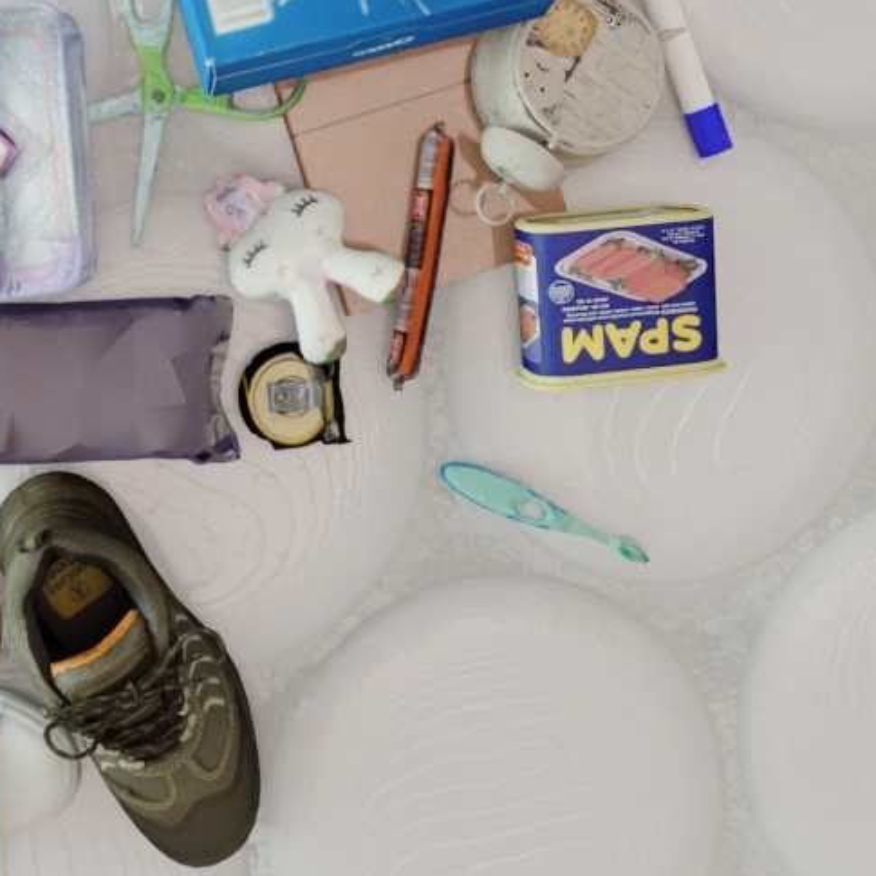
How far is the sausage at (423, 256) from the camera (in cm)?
93.9
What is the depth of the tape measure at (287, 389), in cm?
93.5
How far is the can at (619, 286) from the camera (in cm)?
93.8
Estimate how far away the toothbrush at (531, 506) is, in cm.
96.4
